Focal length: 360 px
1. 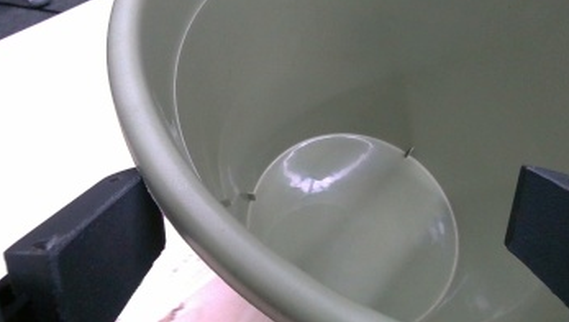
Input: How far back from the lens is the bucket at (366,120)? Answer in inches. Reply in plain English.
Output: Measured from the camera, the bucket at (366,120) is 7.9 inches away.
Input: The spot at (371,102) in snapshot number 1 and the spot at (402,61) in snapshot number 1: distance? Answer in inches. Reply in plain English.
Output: The actual distance between the spot at (371,102) in snapshot number 1 and the spot at (402,61) in snapshot number 1 is close to 1.1 inches.
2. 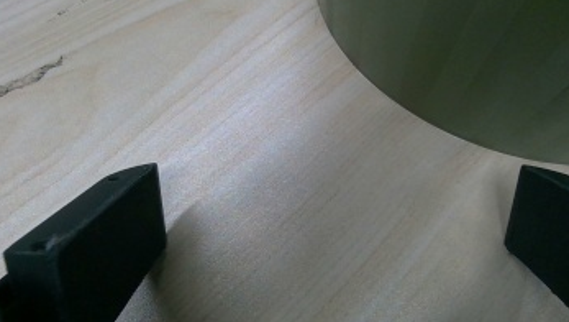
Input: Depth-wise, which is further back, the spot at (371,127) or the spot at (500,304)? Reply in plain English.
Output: In terms of distance to the camera, between the spot at (371,127) and the spot at (500,304) the larger belongs to the spot at (371,127).
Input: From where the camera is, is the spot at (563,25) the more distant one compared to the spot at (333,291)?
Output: No.
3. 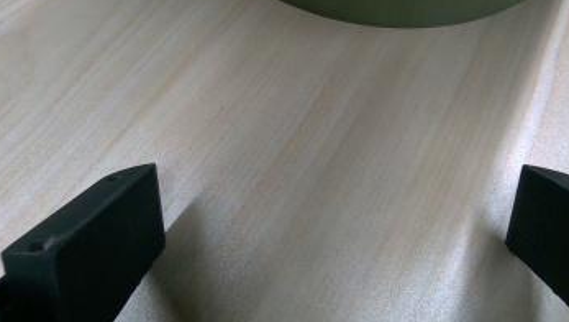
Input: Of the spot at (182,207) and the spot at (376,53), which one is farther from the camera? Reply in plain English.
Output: Ranking the spot at (376,53) and the spot at (182,207) by depth, the farther comes out as the spot at (376,53).
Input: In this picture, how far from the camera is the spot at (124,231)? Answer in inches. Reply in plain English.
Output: The scene depth at the spot at (124,231) is 2.8 inches.
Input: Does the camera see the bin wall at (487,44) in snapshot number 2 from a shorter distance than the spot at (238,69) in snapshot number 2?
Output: Yes.
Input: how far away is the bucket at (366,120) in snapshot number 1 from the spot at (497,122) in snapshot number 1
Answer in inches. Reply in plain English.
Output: A straight line from the spot at (497,122) in snapshot number 1 to the bucket at (366,120) in snapshot number 1 would be 2.7 inches long.
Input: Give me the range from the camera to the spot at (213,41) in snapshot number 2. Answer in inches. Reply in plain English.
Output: Along the camera's viewing axis, the spot at (213,41) in snapshot number 2 is 5.2 inches out.
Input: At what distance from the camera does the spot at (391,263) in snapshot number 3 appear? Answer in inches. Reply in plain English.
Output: The z-distance from the camera to the spot at (391,263) in snapshot number 3 is 3.8 inches.
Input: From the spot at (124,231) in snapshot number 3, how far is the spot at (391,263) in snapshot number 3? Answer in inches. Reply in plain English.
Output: A straight line from the spot at (124,231) in snapshot number 3 to the spot at (391,263) in snapshot number 3 would be 2.6 inches long.
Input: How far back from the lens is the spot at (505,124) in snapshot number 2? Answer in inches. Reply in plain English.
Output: The spot at (505,124) in snapshot number 2 lies at roughly 3.7 inches from the camera.
